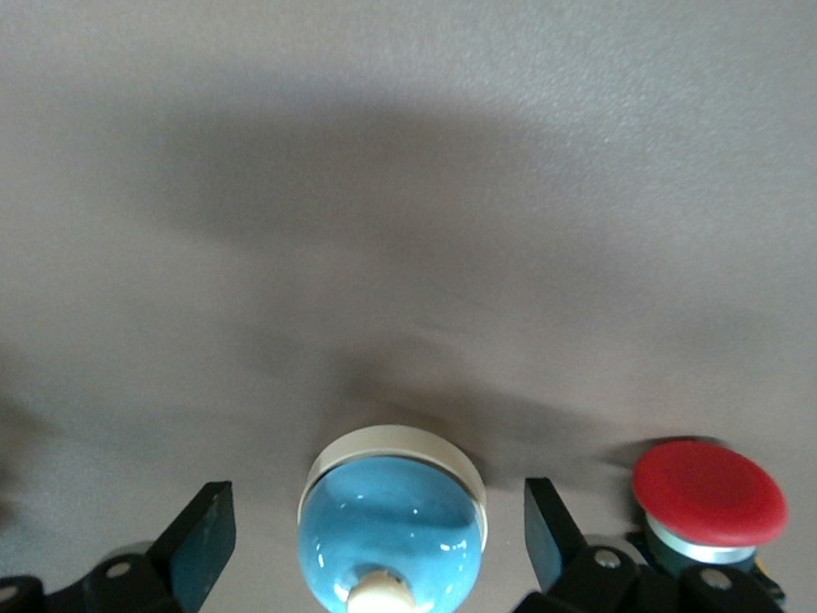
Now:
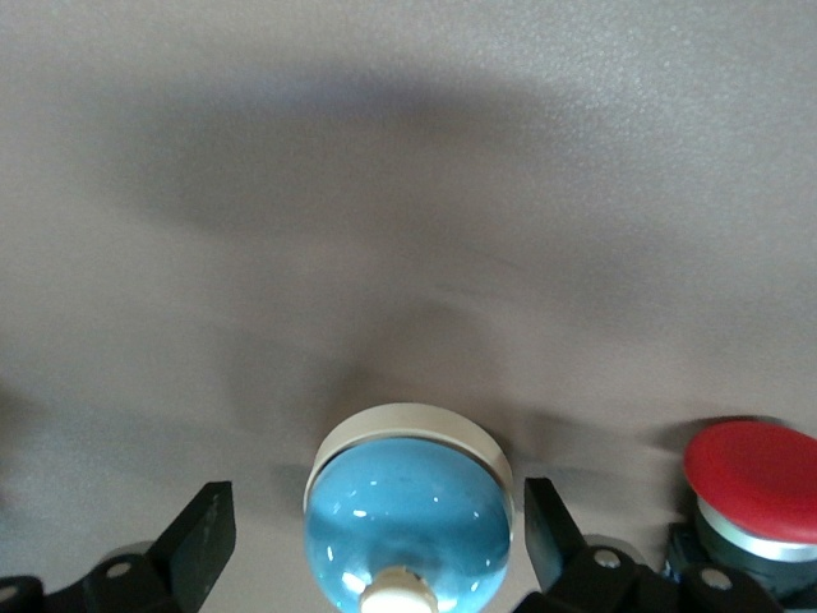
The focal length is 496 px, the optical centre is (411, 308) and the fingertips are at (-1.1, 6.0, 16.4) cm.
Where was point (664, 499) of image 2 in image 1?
[619, 511]
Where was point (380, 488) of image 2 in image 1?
[366, 502]
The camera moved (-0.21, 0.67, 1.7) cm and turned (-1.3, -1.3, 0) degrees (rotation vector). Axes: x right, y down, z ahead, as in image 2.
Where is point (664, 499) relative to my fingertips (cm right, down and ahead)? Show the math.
In image 1: (619, 511)
Lens distortion: small
Corrected for the turn = (619, 511) rotated by (1.3, 1.3, 0) degrees = (630, 500)
Parallax in x = 630 - 664 = -34 px
Pixels from centre = 630 - 411 = 219 px
Depth = (focal length × move right - pixels from centre × move ahead) / parallax = (496 × (-0.21) - 219 × 1.7) / (-34) = (-104.16 - 372.3) / (-34) = -476.46 / (-34) = 14.0 cm
Right of the camera = (x - centre x) × depth / focal length = (664 - 411) × 14.0 / 496 = 7.1 cm
Down from the camera = (y - centre y) × depth / focal length = (499 - 308) × 14.0 / 496 = 5.4 cm
Offset = (right, down, depth) - fingertips = (7.1, 5.4, 14.0) - (-1.1, 6.0, 16.4) = (8.2, -0.6, -2.4) cm
Would the fingertips close on that exact spot? no
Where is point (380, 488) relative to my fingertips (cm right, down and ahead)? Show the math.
In image 1: (366, 502)
Lens distortion: small
Corrected for the turn = (366, 502) rotated by (1.3, 1.3, 0) degrees = (378, 489)
Parallax in x = 378 - 380 = -2 px, too small to triangulate
Estimated depth ≈ 12.0 cm
Right of the camera = (x - centre x) × depth / focal length = (380 - 411) × 12.0 / 496 = -0.8 cm
Down from the camera = (y - centre y) × depth / focal length = (488 - 308) × 12.0 / 496 = 4.4 cm
Offset = (right, down, depth) - fingertips = (-0.8, 4.4, 12.0) - (-1.1, 6.0, 16.4) = (0.3, -1.6, -4.4) cm
Would the fingertips close on that exact spot? no
